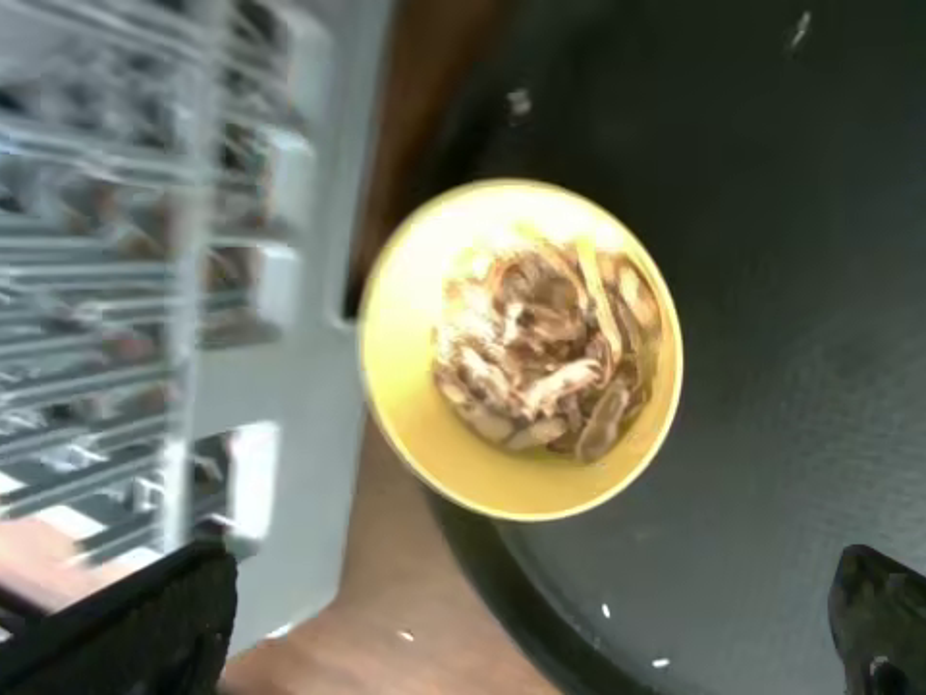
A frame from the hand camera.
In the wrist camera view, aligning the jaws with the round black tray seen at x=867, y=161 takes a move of 12.0 cm right and 3.9 cm up.
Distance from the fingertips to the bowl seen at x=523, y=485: 14.9 cm.
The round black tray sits 22.2 cm from the camera.
